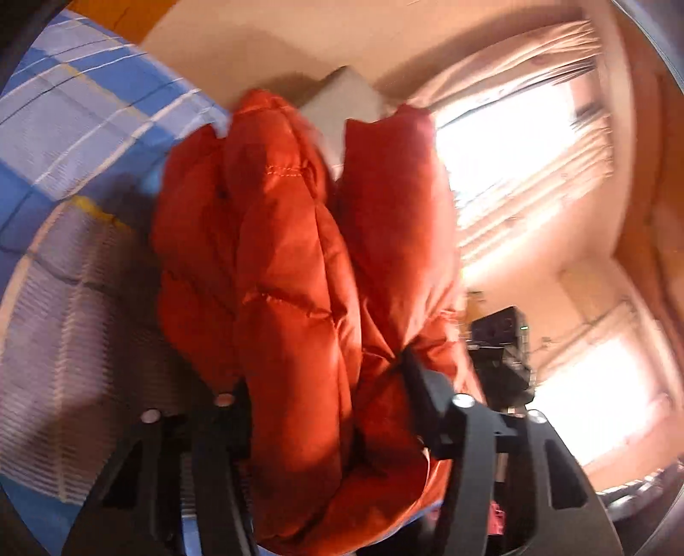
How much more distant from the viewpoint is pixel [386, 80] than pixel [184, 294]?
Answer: It's 93.7 cm farther away.
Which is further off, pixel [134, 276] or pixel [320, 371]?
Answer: My answer is pixel [134, 276].
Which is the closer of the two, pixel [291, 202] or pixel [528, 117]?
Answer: Pretty sure it's pixel [291, 202].
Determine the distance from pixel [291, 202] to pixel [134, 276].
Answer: Straight line: 11.3 cm.
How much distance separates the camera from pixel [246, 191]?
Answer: Maybe 9.2 cm.
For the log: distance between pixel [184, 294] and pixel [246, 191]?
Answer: Straight line: 6.5 cm.
